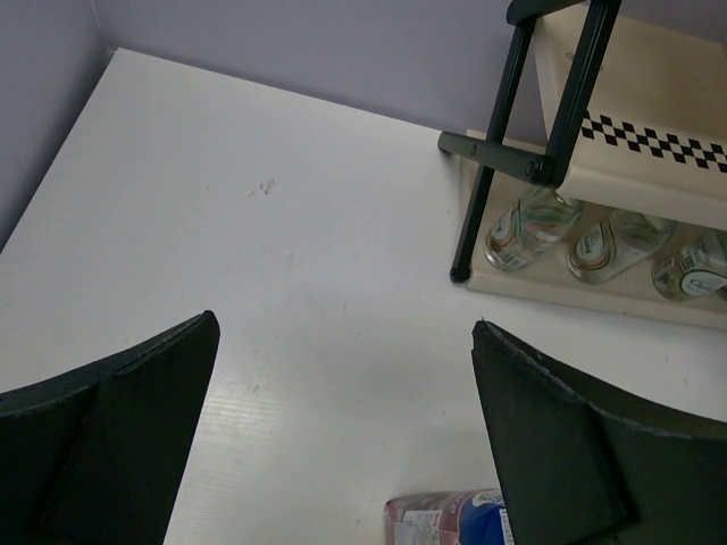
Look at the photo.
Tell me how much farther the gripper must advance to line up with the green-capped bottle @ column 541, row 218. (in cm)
About 27 cm.
